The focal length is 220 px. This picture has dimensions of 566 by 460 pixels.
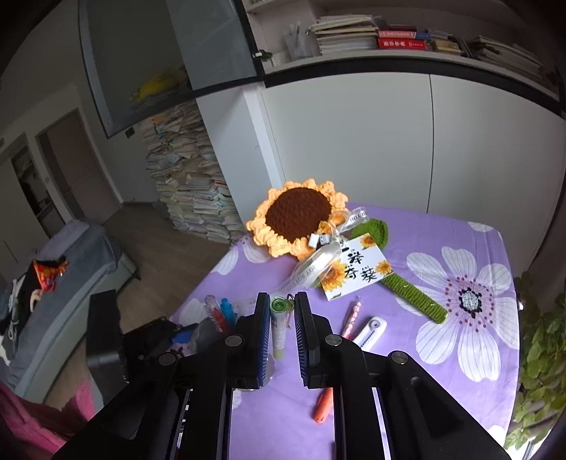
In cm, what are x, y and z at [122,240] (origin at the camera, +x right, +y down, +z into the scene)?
(-177.3, -2.0, 196.8)

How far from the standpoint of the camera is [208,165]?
97.7 centimetres

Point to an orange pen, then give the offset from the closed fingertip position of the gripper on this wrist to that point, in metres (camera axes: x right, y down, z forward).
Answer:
(323, 403), offset (0.049, 0.153, 0.072)

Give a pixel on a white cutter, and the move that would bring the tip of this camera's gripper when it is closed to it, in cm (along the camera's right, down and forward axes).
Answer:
[369,328], offset (11.7, 7.9, 12.9)

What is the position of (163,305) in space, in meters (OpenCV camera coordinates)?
(-0.686, 0.370, 1.109)

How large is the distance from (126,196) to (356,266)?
3772 mm

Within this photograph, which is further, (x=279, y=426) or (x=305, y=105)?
(x=305, y=105)

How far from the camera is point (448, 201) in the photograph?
1.748 feet

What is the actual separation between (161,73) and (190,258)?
1.21m

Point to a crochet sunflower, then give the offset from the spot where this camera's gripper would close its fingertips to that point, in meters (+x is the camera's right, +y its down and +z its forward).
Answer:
(297, 215), offset (0.029, -0.085, 0.270)

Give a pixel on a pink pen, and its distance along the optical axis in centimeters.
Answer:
[350, 316], 28.8 centimeters

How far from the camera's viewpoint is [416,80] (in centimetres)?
36.3

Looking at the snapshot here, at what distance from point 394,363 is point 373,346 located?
22.8cm

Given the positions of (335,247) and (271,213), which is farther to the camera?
(271,213)

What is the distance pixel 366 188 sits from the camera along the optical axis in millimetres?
674

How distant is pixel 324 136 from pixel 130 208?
127.69 inches

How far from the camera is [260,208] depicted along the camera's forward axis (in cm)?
48.2

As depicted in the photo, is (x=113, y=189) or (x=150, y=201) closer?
(x=150, y=201)

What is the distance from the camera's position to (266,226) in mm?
440

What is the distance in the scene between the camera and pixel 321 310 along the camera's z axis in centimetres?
31.6

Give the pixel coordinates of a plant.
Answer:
(541,354)

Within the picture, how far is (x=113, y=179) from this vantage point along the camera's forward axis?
277.4cm
